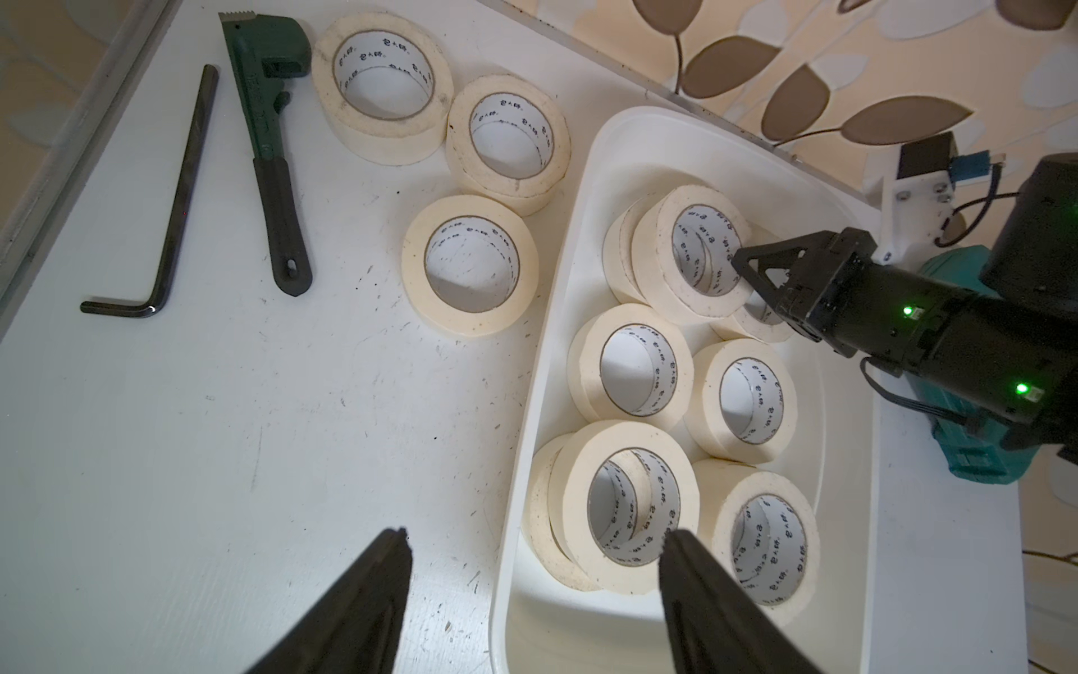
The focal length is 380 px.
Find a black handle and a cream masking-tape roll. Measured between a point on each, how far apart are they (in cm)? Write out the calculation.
Black handle: pixel (293, 277), depth ~ 30.2 cm
Cream masking-tape roll: pixel (372, 127), depth ~ 30.9 cm
Offset in the image plane ~ 13.1 cm
Depth offset = 30.9 - 30.2 = 0.7 cm
Straight-line distance = sqrt(offset in the image plane**2 + depth offset**2) = sqrt(13.1**2 + 0.7**2) = 13.1 cm
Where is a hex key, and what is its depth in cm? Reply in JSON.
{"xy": [144, 310], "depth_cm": 27.2}
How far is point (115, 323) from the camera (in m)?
0.271
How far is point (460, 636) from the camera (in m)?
0.305
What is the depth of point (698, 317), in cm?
35.1
